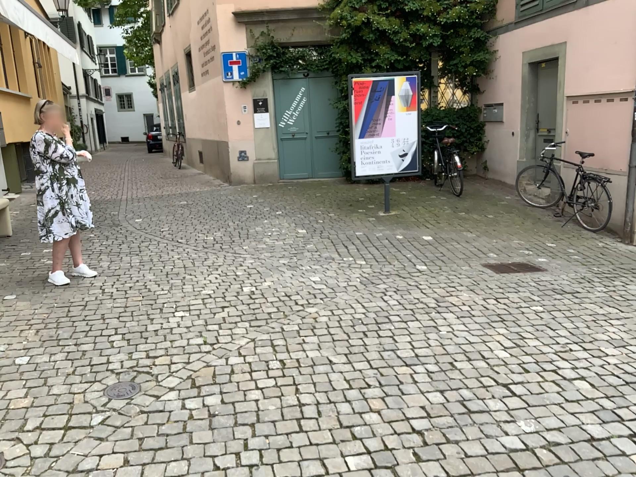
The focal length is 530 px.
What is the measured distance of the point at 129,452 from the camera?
235 centimetres

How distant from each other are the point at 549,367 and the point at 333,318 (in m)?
1.50

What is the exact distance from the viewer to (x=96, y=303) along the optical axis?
4.23 m

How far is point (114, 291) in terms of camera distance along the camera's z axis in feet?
14.9

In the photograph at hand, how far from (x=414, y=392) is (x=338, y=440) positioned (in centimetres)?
62

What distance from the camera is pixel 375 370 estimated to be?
10.3 ft

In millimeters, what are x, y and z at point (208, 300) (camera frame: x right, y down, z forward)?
(-847, 505, 4332)

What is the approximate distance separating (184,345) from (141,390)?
599 mm

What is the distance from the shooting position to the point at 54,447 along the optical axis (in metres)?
2.39

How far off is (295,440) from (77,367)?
1.51 m

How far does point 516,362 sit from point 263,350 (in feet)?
5.13

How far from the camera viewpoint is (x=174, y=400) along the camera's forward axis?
9.18 ft

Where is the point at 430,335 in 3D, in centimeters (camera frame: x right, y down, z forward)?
(80, 66, 362)

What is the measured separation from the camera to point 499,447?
2.39m

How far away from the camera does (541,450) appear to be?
7.81ft

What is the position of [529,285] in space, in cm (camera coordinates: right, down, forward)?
(192, 42, 472)

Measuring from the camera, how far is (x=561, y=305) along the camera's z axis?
13.9 ft
